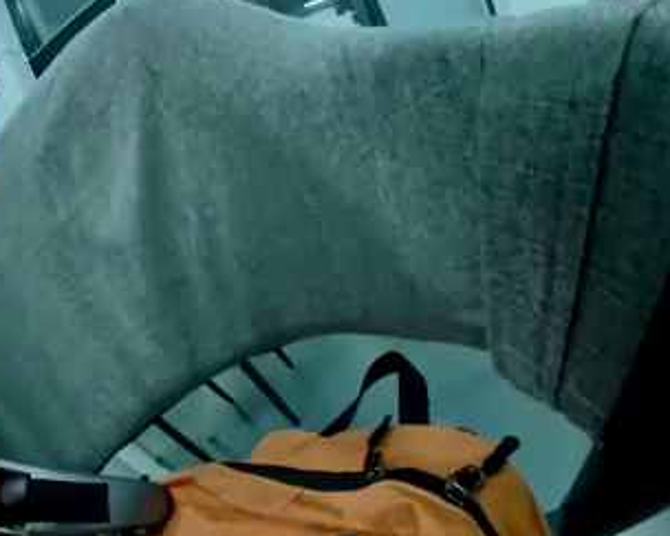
Distance from camera to the surface at (137,459): does it exceed 80 centimetres? Write 1 for yes and 0 for no.

1

How far is the surface at (397,270) away from the surface at (366,188)?

Looks like 3.3 centimetres.

Range to the surface at (397,270)?

Its depth is about 13.5 centimetres.

Estimate the distance from the camera to the surface at (232,190).

18.6 centimetres, roughly.

Of the surface at (314,365) and the surface at (366,188), which has the smaller depth?

The closer one is the surface at (366,188).

The surface at (281,281) and the surface at (197,358): which is further from the camera?

My answer is the surface at (197,358).

What's the distance between the surface at (314,365) and the surface at (232,190)?

Approximately 113.9 centimetres.

